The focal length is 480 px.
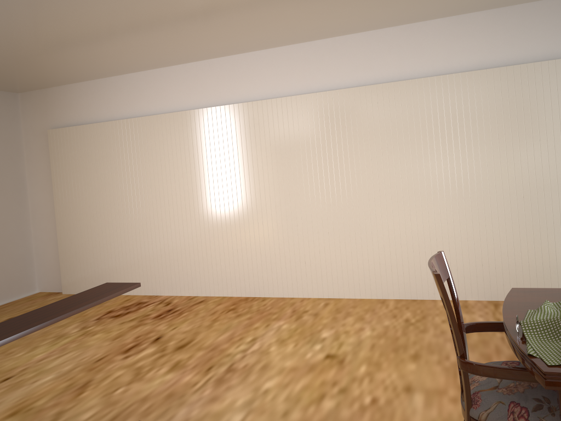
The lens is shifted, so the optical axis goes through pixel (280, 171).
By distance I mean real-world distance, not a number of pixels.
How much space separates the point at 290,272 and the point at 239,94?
6.06 feet

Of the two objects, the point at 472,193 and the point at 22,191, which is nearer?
the point at 472,193

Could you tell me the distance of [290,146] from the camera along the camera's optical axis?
4.67 metres

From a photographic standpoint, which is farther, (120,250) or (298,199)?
(120,250)

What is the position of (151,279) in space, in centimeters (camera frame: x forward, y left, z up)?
(529, 141, -117)

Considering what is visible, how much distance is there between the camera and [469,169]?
13.5 feet

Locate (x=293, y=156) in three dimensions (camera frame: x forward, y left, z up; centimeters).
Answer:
(466, -13, 15)

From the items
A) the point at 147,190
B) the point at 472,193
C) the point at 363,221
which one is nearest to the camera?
the point at 472,193

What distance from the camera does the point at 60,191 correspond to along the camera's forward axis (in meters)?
5.68

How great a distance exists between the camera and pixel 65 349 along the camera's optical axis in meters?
3.81

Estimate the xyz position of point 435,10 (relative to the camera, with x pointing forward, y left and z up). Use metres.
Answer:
(3.97, -1.27, 1.32)

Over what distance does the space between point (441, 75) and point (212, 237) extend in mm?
2713

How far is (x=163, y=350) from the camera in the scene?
11.8 feet

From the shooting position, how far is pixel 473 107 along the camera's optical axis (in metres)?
4.09

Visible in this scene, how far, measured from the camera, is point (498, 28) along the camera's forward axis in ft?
13.3

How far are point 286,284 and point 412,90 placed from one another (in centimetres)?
219

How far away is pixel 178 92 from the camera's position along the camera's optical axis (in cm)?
515

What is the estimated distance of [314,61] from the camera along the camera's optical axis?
4.62m

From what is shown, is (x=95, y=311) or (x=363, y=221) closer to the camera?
(x=363, y=221)

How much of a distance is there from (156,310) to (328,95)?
8.67 ft

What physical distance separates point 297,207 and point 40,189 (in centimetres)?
330

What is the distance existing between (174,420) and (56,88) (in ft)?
14.5

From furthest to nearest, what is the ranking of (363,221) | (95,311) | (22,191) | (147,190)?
1. (22,191)
2. (147,190)
3. (95,311)
4. (363,221)
